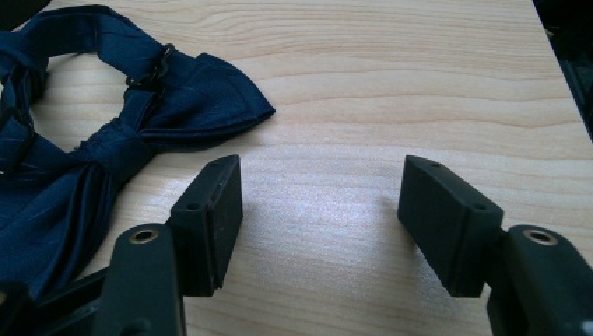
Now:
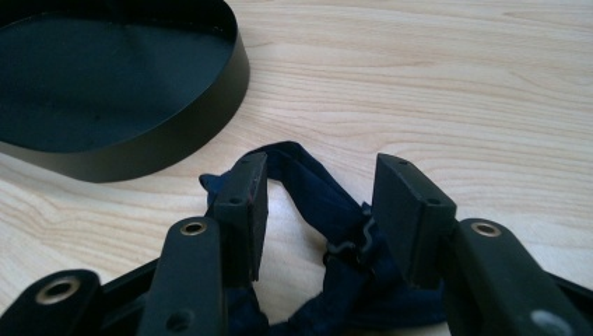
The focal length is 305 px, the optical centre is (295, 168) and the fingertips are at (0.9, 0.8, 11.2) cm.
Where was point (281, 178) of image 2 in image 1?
[93, 48]
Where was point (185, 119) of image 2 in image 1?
out of view
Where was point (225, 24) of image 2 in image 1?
out of view
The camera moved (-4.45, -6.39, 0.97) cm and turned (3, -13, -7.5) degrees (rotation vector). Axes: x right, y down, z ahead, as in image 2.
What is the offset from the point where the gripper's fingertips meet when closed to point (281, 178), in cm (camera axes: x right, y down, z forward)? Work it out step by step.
Match in image 1: (93, 48)
Lens distortion: small
Corrected for the turn = (93, 48) rotated by (-3, 13, 7.5) degrees = (197, 60)
Parallax in y = 60 − 178 = -118 px
Pixels from centre = 60 − 168 = -108 px
Depth = (focal length × move down − pixels from centre × move ahead) / parallax = (305 × (-6.39) − (-108) × 0.97) / (-118) = (-1948.95 − (-104.76)) / (-118) = -1844.19 / (-118) = 15.6 cm
Right of the camera = (x − centre x) × depth / focal length = (281 − 295) × 15.6 / 305 = -0.7 cm
Down from the camera = (y − centre y) × depth / focal length = (178 − 168) × 15.6 / 305 = 0.5 cm
Offset = (right, down, depth) − fingertips = (-0.7, 0.5, 15.6) − (0.9, 0.8, 11.2) = (-1.6, -0.3, 4.4) cm
Between the fingers? no
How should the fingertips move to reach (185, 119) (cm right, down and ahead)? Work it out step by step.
Match in image 1: out of view, so can't triangulate
Depth by eye ≈ 15.7 cm
Right of the camera = (x − centre x) × depth / focal length = (185 − 295) × 15.7 / 305 = -5.7 cm
Down from the camera = (y − centre y) × depth / focal length = (119 − 168) × 15.7 / 305 = -2.5 cm
Offset = (right, down, depth) − fingertips = (-5.7, -2.5, 15.7) − (0.9, 0.8, 11.2) = (-6.6, -3.3, 4.5) cm
Between the fingers? no
